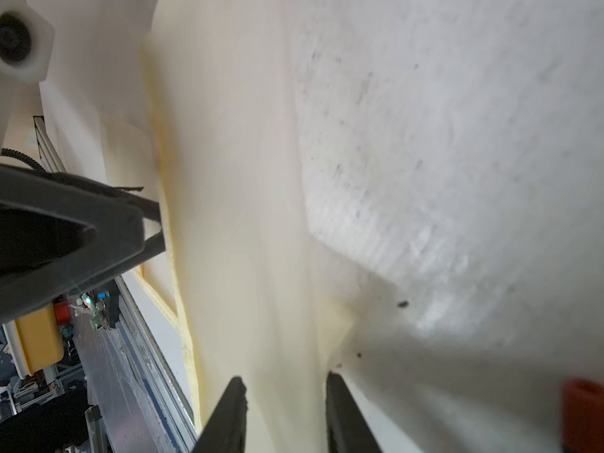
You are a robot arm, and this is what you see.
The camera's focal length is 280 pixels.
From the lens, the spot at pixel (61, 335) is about 0.690 metres away.
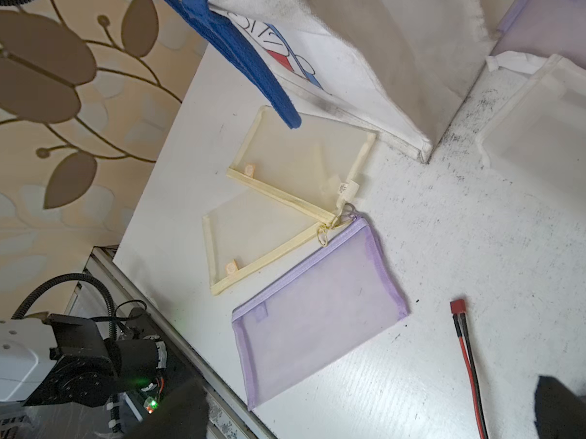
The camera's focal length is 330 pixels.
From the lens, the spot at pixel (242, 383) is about 0.443 metres away.
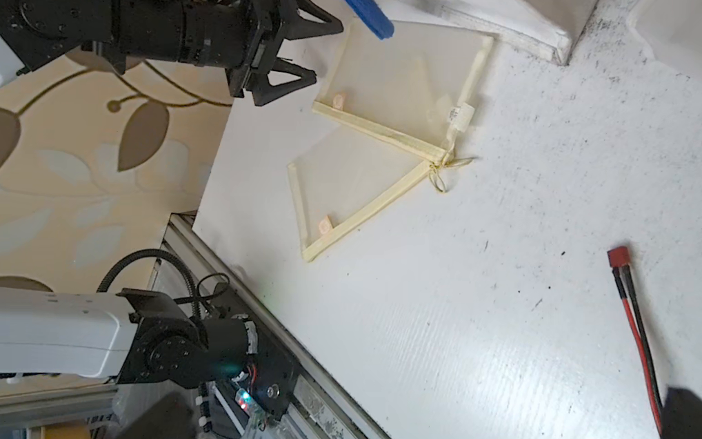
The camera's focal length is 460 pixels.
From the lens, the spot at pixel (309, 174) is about 0.576 metres away.
